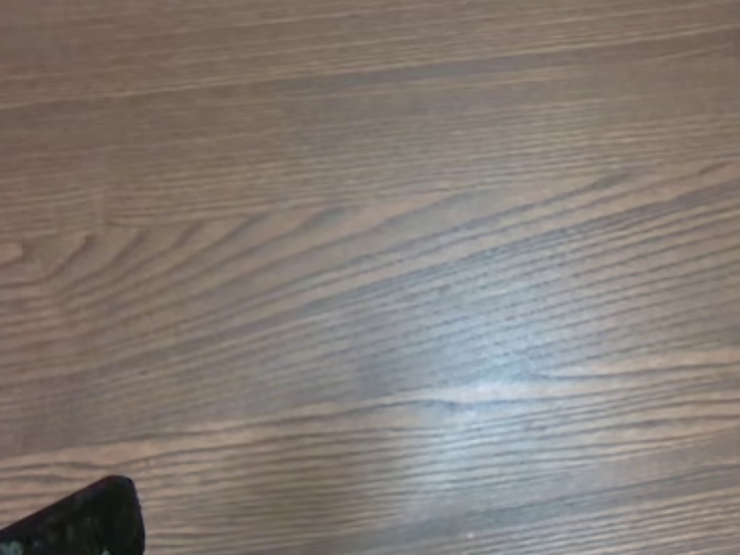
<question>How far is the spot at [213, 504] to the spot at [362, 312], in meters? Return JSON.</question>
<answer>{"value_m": 0.135}</answer>
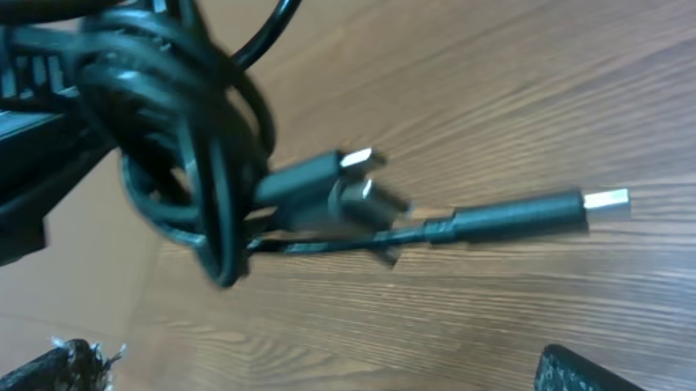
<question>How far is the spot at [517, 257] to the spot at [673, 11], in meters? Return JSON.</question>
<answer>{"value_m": 0.231}</answer>
